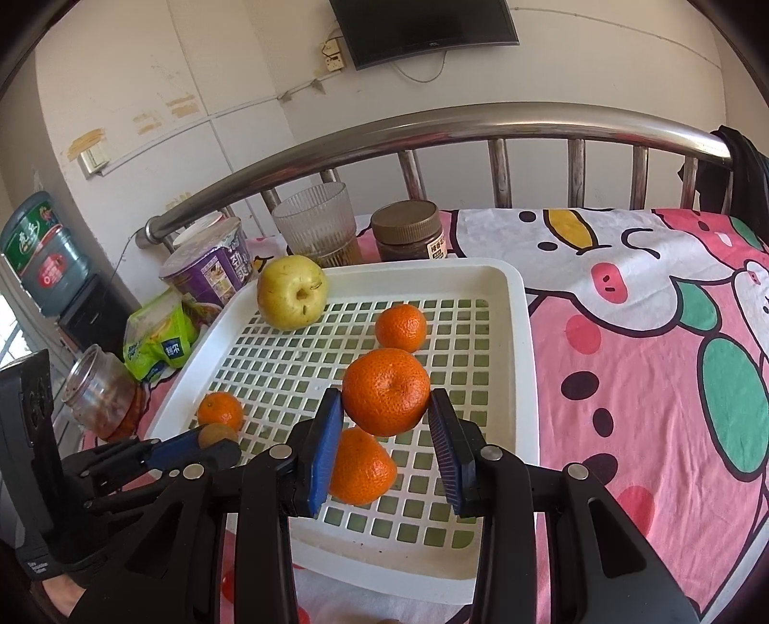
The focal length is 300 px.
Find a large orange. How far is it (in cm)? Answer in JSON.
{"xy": [385, 386], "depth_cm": 11.3}
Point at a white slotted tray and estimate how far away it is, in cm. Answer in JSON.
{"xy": [404, 545], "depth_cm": 12.9}
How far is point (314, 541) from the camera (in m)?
0.140
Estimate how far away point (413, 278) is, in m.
0.270
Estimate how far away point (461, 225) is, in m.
0.362
